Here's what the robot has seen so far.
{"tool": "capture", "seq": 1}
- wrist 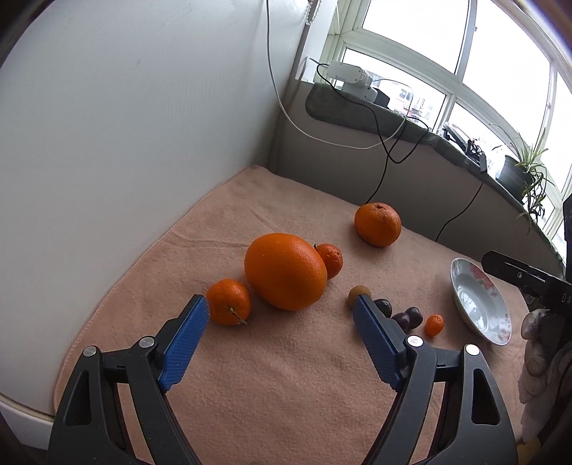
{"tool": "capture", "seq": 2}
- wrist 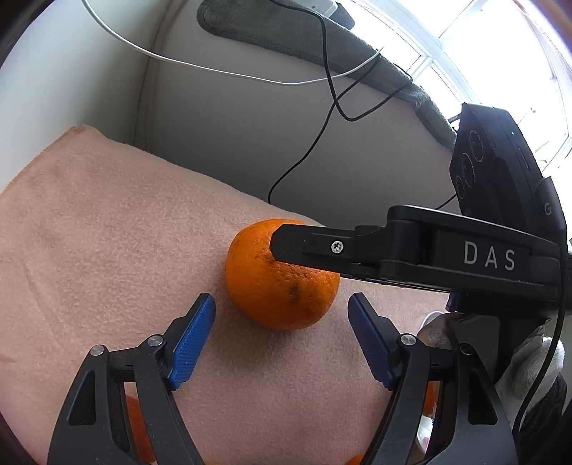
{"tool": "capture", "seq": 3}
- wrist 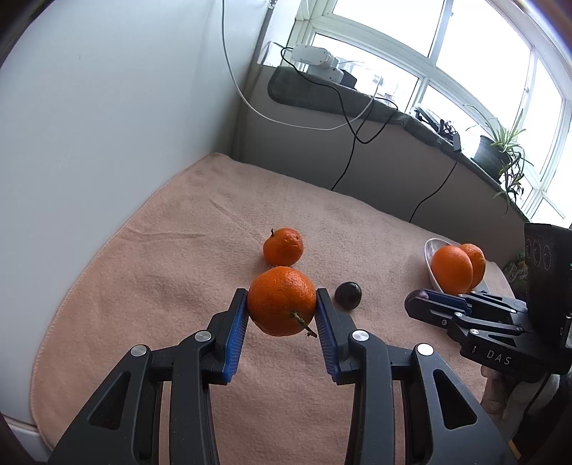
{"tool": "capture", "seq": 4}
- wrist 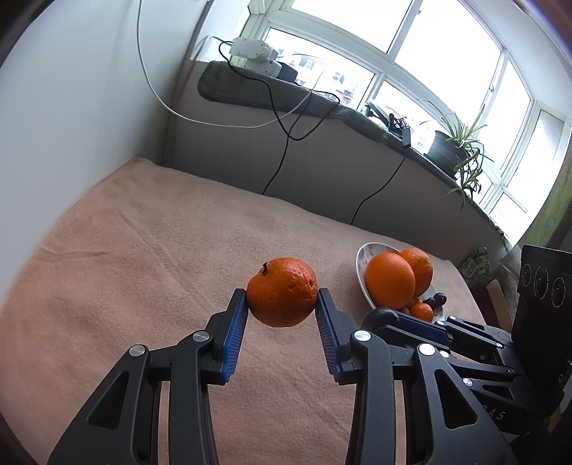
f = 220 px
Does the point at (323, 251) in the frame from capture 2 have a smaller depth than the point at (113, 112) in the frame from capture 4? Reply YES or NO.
YES
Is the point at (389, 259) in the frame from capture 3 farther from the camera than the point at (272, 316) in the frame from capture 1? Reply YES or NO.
YES
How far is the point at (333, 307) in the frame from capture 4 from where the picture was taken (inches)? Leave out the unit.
3.9
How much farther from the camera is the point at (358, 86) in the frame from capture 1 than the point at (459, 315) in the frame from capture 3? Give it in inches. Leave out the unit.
11.3
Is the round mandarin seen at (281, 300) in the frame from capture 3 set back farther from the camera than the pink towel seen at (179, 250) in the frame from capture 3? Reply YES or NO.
NO
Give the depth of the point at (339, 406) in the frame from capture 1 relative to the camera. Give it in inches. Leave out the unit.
5.1
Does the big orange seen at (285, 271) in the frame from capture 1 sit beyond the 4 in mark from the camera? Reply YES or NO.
YES
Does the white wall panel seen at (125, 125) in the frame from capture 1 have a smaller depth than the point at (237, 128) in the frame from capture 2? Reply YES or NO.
YES
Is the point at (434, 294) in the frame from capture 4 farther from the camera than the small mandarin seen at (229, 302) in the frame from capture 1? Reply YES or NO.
YES
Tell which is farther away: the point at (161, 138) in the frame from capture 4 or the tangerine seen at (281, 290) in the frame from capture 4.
point at (161, 138) in the frame from capture 4
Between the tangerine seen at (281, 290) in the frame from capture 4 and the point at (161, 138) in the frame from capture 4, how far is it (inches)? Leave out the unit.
18.5
